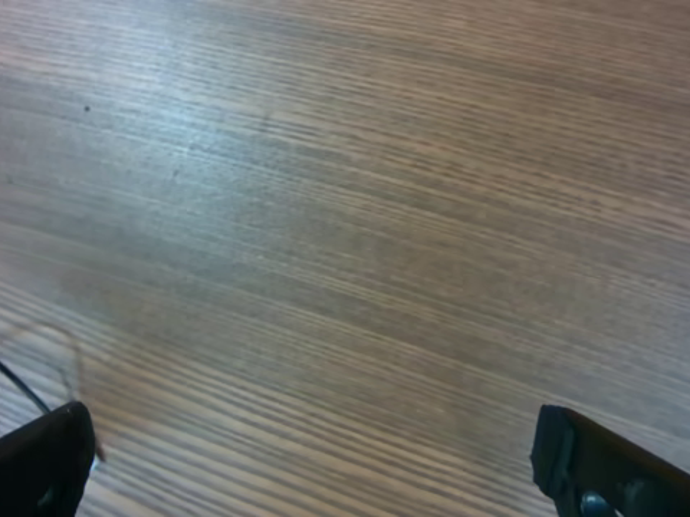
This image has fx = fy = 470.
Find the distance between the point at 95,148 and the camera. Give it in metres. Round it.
0.25 metres.
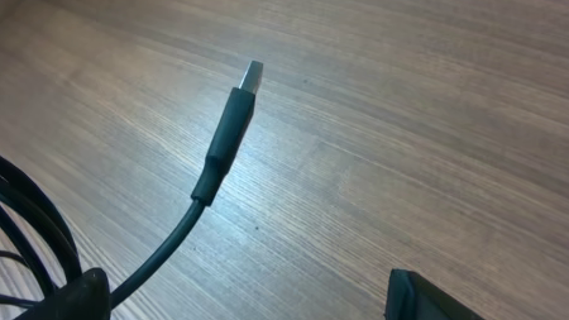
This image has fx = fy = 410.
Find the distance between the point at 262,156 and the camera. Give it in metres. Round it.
0.43 metres.
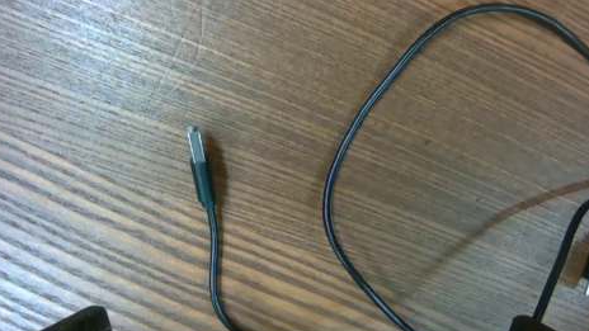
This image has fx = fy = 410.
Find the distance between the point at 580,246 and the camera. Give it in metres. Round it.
0.19 metres.
